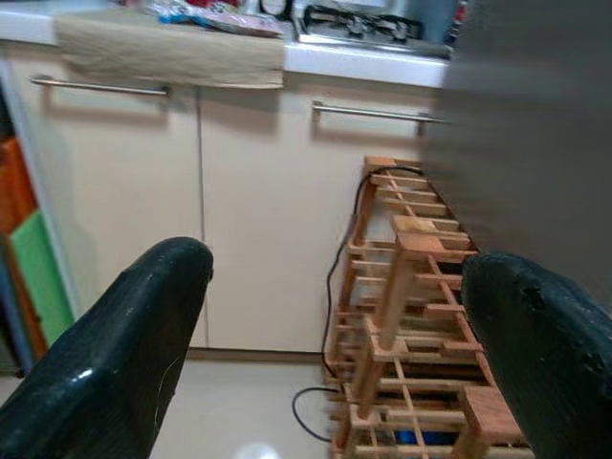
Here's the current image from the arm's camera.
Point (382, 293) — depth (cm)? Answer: 52.1
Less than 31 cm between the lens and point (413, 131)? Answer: No.
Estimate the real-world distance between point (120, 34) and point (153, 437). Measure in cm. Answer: 63.7
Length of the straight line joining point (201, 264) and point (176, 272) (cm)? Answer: 1.4
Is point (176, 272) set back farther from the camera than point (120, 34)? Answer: No.
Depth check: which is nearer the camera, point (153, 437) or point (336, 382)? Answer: point (153, 437)
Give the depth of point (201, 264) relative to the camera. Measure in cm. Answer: 9.3
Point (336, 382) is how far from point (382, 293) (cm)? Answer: 53.9
